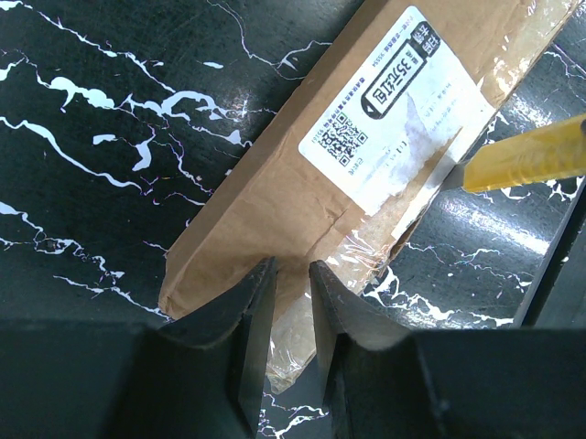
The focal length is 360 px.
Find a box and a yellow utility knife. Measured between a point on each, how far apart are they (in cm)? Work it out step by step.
Box: at (330, 187), depth ≈ 14.7 cm
Yellow utility knife: at (548, 153), depth ≈ 11.2 cm
Difference across the image ≈ 6.6 cm
Depth difference = 14.7 - 11.2 = 3.5 cm
Distance = √(difference across the image² + depth difference²) = √(6.6² + 3.5²) = 7.5 cm
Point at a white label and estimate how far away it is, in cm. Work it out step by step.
Pixel: (412, 95)
Edges: (328, 177), (452, 53)
Size in pixels = √((452 - 328)² + (177 - 53)²) = 175 px
Physical size ≈ 7.6 cm
Distance from the camera = focal length · physical size / size in pixels = 360 · 7.6 / 175 = 15.6 cm
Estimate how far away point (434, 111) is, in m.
0.153
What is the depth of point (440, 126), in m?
0.155
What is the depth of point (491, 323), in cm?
28.6
